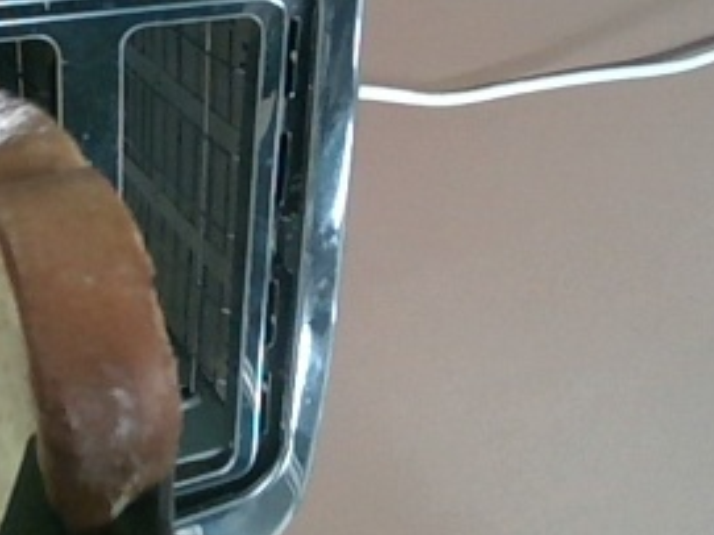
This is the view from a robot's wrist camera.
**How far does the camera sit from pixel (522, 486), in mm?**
The camera is 741 mm from pixel (522, 486).

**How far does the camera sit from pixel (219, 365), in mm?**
The camera is 314 mm from pixel (219, 365).

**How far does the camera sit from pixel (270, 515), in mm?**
The camera is 330 mm from pixel (270, 515).

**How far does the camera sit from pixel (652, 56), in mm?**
The camera is 609 mm from pixel (652, 56).

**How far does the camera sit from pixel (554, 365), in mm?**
The camera is 697 mm from pixel (554, 365).

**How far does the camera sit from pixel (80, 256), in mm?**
The camera is 135 mm from pixel (80, 256).

